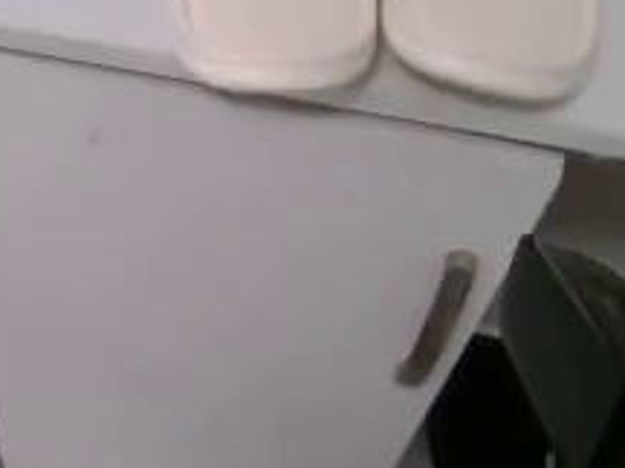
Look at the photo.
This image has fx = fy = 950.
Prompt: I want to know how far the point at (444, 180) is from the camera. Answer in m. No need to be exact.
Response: 0.38

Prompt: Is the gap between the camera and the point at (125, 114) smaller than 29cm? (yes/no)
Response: no

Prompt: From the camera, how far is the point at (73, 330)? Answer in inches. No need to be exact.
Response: 19

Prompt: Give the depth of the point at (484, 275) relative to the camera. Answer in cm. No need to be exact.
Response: 42

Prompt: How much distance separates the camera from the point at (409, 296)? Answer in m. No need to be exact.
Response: 0.43

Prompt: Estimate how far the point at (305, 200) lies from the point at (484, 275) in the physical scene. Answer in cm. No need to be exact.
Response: 8

